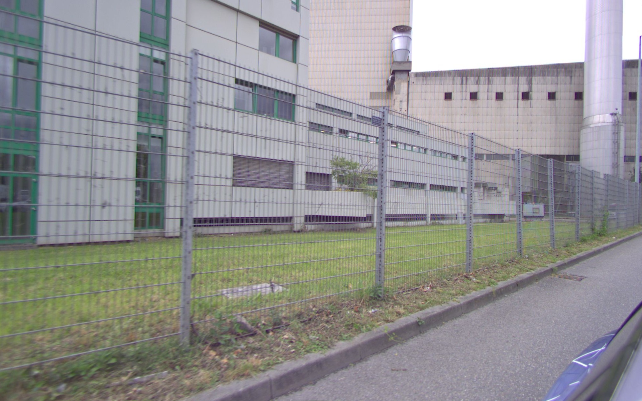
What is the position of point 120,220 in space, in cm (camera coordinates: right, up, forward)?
(-815, -95, 1376)

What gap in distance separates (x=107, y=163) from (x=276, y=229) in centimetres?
934

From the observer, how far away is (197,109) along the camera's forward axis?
2.76 m

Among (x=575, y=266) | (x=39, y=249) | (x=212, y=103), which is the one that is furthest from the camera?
(x=39, y=249)

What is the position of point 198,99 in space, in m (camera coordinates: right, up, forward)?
(-1.00, 0.80, 2.82)

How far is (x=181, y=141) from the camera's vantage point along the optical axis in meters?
15.9

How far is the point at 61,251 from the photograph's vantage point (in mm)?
10562

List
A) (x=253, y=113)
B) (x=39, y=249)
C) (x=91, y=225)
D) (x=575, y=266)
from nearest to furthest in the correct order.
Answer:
(x=253, y=113) < (x=575, y=266) < (x=39, y=249) < (x=91, y=225)

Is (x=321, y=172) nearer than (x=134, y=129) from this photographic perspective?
No

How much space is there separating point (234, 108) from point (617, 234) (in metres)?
16.6

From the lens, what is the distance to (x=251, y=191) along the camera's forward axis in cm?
1848

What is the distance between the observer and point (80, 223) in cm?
1292

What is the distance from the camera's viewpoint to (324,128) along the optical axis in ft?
12.0

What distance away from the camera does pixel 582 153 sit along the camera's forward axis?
64794 mm

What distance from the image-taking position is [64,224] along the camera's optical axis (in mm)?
12605

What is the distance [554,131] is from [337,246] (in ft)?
246

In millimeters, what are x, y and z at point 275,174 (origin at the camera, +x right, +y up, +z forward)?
(-2461, 1249, 19601)

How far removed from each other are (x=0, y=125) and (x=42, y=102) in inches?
88.9

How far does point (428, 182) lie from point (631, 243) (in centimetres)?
2684

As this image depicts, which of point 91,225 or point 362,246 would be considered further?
point 91,225

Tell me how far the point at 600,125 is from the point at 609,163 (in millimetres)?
6647

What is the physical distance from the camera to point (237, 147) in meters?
17.9
